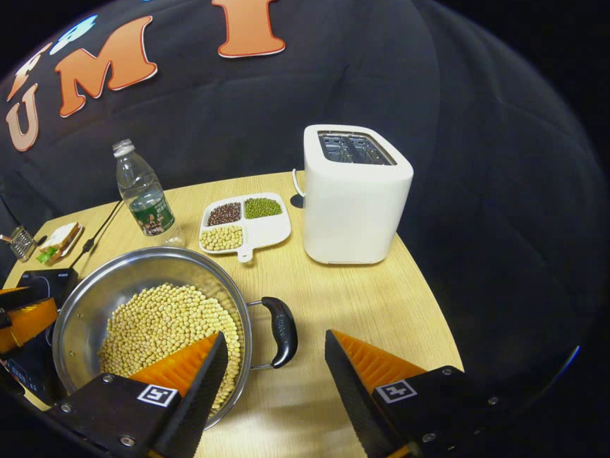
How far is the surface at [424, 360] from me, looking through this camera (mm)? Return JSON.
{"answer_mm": 184}

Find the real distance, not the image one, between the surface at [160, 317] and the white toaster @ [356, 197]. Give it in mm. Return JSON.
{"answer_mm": 278}

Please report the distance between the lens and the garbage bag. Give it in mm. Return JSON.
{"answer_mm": null}

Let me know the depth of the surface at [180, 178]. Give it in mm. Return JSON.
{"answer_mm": 539}

